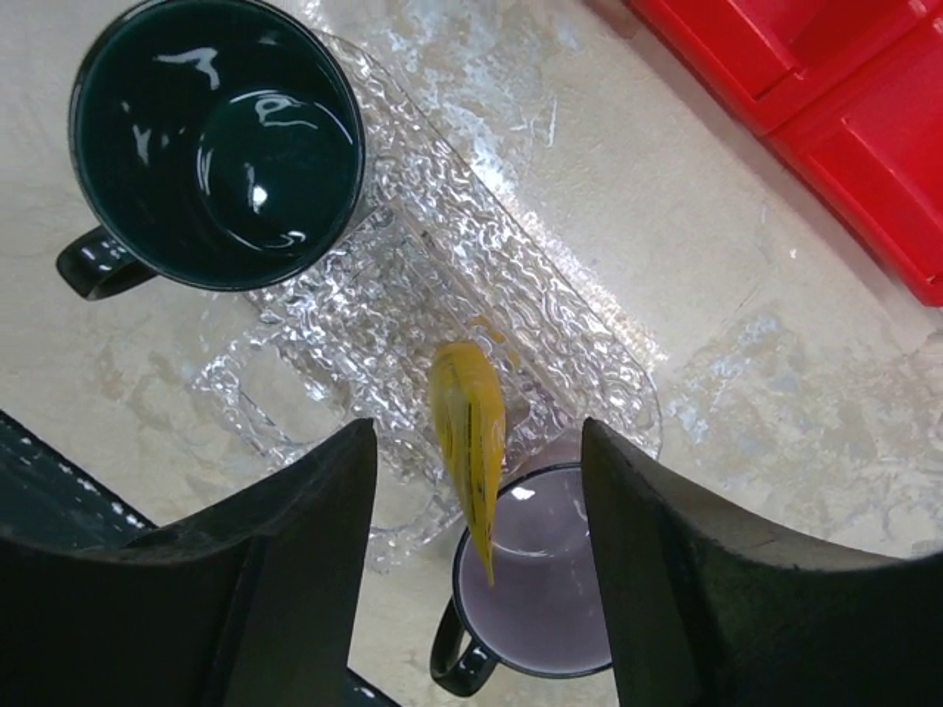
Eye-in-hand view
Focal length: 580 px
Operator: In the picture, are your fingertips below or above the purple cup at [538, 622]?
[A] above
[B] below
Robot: A
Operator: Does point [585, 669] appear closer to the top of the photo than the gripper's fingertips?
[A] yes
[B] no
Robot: B
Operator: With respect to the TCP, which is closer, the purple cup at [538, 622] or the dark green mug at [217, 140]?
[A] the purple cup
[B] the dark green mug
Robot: A
